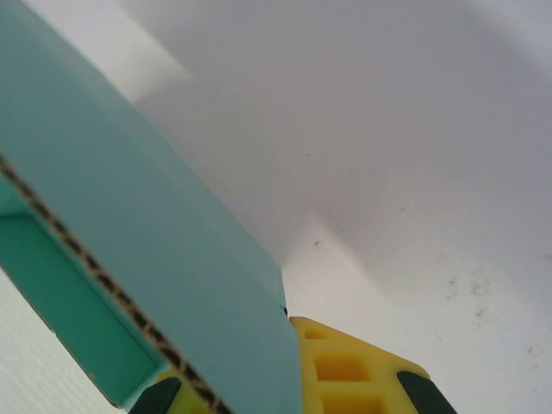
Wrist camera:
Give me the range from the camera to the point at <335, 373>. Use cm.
7.3 centimeters
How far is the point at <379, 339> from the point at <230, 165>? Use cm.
14.1 centimeters
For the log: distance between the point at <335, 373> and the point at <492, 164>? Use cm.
18.1 centimeters
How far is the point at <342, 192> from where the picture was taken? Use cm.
20.7 centimeters
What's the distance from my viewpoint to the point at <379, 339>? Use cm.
20.3 centimeters
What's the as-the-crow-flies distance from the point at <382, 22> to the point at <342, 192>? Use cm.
10.8 centimeters
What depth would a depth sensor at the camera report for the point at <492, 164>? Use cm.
19.8 centimeters
